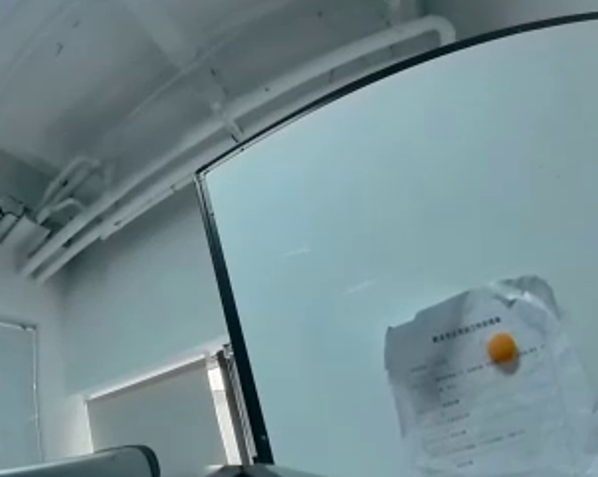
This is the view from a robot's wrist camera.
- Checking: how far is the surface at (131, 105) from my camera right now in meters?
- Depth: 2.19 m.
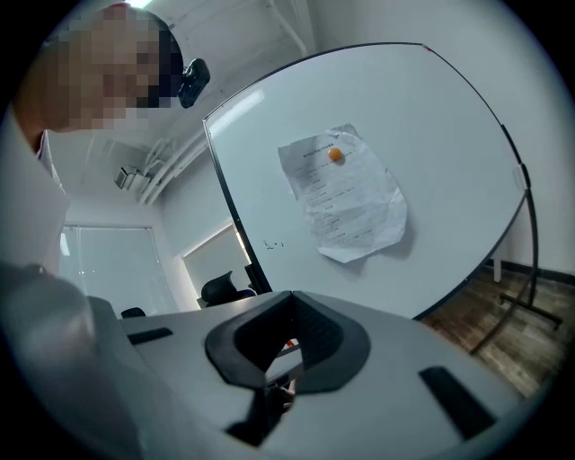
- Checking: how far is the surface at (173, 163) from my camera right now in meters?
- Depth: 1.49 m.
